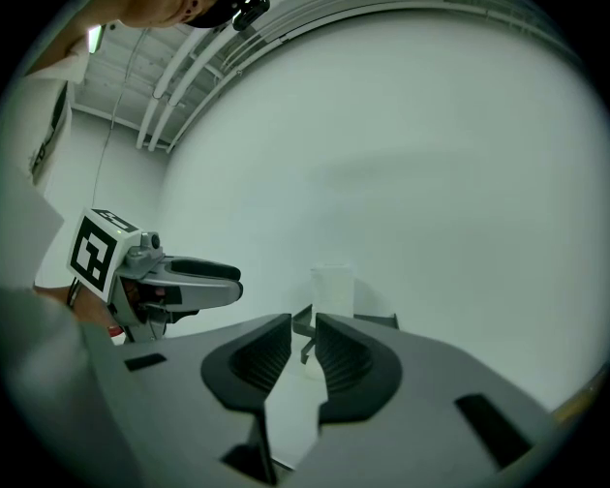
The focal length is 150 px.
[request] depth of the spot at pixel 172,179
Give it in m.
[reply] 0.950 m.
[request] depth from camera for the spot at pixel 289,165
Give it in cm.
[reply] 35.7 cm.
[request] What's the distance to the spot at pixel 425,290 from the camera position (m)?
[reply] 0.209 m.
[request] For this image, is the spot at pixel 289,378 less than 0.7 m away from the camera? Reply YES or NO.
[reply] YES.
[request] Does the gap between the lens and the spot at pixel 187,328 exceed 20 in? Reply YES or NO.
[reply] YES.
